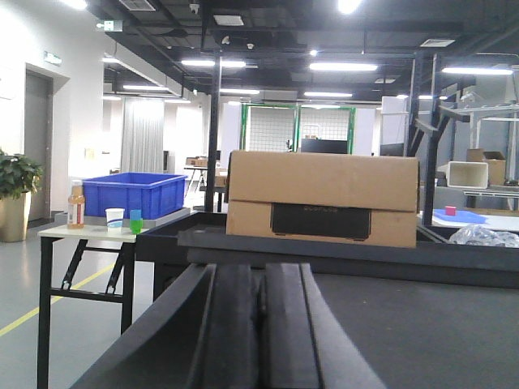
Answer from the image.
Operator: The box at [309, 196] or the blue bin at [156, 194]: which one is nearer the camera?
A. the blue bin
B. the box
Robot: B.
Operator: I'd like the real length of the box at [309, 196], please. Use metres. A rough figure will do.
Robot: 0.4 metres
Operator: Tell me the width of the box at [309, 196] in the real world.
A. 0.1 metres
B. 0.2 metres
Robot: B.
